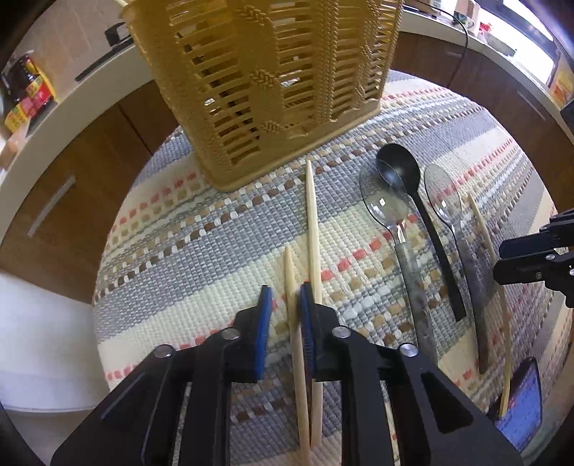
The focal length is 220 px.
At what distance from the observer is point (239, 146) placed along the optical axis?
0.12 metres

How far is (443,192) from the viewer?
14.1cm

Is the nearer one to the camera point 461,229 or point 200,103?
point 200,103

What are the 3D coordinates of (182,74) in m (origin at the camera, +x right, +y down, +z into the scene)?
(-0.044, -0.070, 0.066)

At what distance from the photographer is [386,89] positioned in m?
0.19

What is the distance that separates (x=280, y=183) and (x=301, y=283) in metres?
0.07

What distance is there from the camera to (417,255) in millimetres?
124

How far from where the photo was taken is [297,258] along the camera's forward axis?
130mm

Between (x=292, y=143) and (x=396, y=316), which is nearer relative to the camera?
(x=396, y=316)

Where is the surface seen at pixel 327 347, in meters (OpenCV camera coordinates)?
(0.014, 0.039, 0.071)

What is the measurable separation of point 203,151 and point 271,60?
0.06m

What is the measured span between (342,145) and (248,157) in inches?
3.01

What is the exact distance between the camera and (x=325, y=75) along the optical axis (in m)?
0.11

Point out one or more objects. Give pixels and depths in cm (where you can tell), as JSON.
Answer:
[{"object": "striped woven mat", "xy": [215, 233], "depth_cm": 14.0}, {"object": "longer chopstick", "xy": [310, 215], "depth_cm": 13.8}, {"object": "sauce bottle", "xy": [25, 96]}, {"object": "shorter chopstick", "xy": [289, 280], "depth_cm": 12.3}, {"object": "yellow slatted utensil basket", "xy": [266, 90], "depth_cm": 10.0}]

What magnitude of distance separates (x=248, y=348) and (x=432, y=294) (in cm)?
11.3

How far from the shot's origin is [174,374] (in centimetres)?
5.5

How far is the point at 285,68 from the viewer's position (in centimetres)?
9.2

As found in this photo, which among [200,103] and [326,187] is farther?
[326,187]
